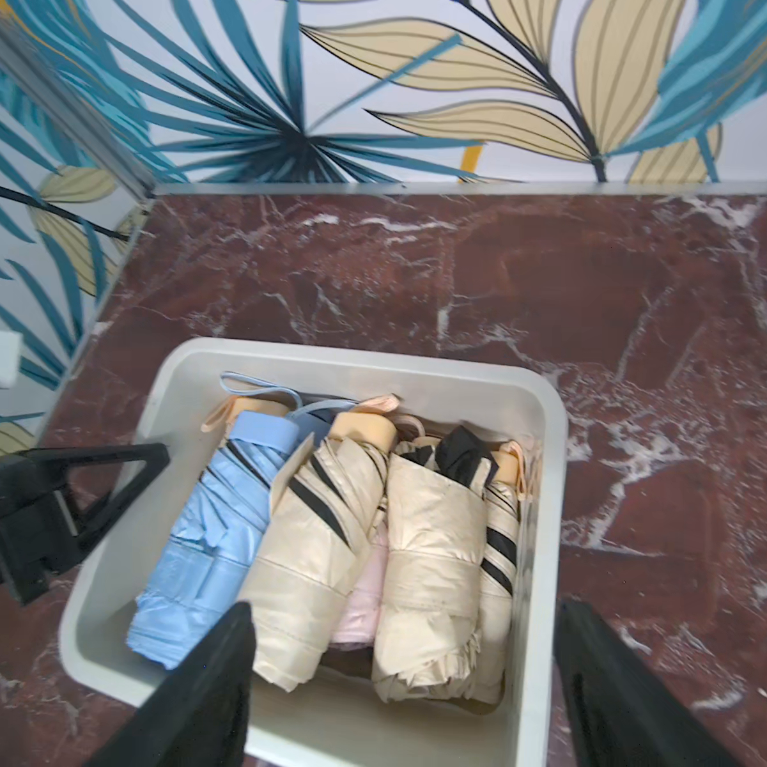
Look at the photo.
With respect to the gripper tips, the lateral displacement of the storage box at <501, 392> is 6.0 cm to the right.
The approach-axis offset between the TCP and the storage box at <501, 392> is 18.9 cm.
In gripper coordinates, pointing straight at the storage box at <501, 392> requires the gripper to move down.
